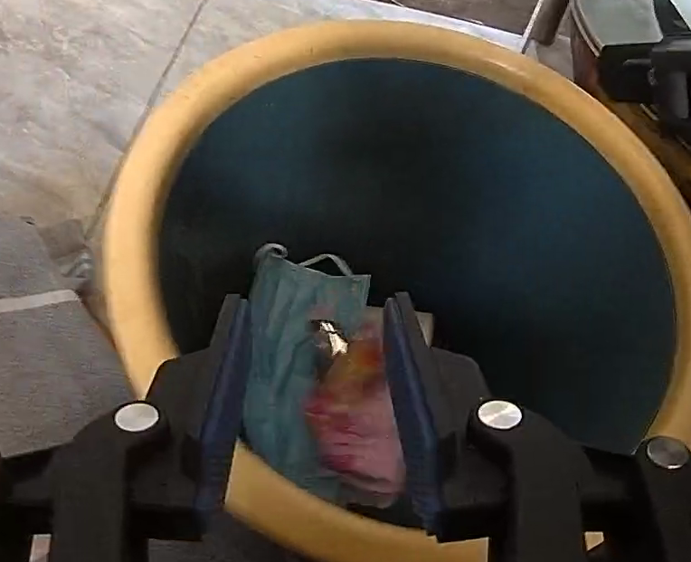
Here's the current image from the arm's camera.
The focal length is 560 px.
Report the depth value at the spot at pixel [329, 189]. 326 mm.
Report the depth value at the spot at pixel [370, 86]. 279 mm.
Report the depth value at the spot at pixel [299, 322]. 364 mm.
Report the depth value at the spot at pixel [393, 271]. 394 mm.
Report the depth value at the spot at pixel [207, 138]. 228 mm.
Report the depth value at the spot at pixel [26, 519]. 66 mm.
